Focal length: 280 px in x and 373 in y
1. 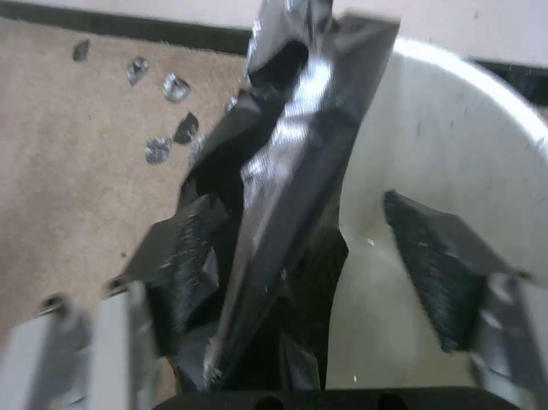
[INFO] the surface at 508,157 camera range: 193 millimeters
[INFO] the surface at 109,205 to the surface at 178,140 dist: 176 millimeters
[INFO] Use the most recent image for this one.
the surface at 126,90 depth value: 664 millimeters
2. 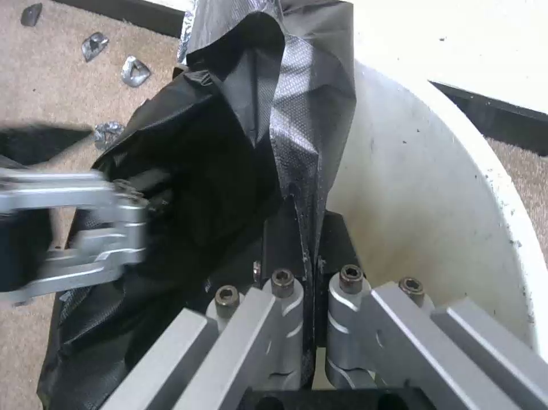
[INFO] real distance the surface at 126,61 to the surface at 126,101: 84 millimeters
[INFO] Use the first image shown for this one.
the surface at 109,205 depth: 575 millimeters
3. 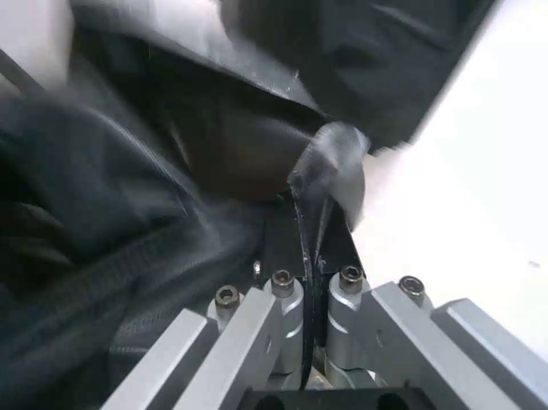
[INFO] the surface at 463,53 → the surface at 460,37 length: 17 millimeters
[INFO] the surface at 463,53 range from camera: 254 millimeters
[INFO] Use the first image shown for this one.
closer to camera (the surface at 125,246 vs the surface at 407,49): the surface at 407,49
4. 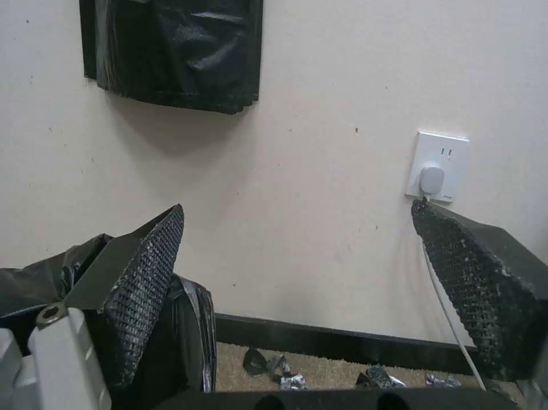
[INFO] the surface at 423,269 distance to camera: 544 millimeters
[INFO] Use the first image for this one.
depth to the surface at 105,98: 671 millimeters
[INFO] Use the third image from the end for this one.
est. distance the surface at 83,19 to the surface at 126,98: 238 millimeters
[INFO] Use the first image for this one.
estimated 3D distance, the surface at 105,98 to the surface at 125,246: 317 millimeters
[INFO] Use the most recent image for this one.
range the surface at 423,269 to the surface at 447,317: 102 millimeters
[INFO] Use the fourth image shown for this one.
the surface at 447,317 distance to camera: 566 millimeters
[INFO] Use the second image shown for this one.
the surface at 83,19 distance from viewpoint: 647 millimeters
